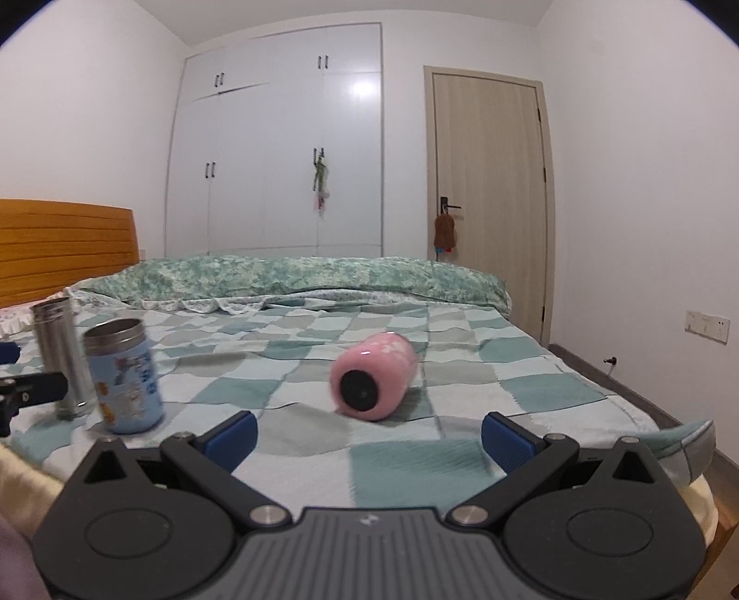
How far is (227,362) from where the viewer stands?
547mm

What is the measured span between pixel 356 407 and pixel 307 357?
0.25 m

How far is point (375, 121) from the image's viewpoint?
207.2 centimetres

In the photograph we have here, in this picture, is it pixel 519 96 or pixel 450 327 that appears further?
pixel 519 96

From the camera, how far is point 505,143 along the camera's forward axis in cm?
204.1

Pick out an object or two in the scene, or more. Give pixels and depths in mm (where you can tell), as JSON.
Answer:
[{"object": "wooden headboard", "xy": [65, 249]}, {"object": "rolled green quilt", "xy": [296, 282], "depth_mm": 1131}, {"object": "pink cup", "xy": [374, 376], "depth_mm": 341}]

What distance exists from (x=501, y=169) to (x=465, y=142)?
0.31m

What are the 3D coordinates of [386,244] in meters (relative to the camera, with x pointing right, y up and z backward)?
(0.089, 0.586, -2.250)

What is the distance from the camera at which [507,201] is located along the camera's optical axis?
213.0 centimetres

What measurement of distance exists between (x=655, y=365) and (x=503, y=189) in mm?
1528

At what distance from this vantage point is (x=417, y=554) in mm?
47

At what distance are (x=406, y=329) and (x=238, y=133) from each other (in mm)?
2282

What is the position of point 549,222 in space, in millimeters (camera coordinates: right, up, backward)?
(1262, 785, -2135)

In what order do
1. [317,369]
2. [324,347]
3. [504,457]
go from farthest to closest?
[324,347], [317,369], [504,457]

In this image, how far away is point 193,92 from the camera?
205.2 centimetres

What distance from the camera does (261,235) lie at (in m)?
2.29

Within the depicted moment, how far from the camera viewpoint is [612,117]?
125.0 cm

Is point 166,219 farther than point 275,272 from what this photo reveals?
Yes
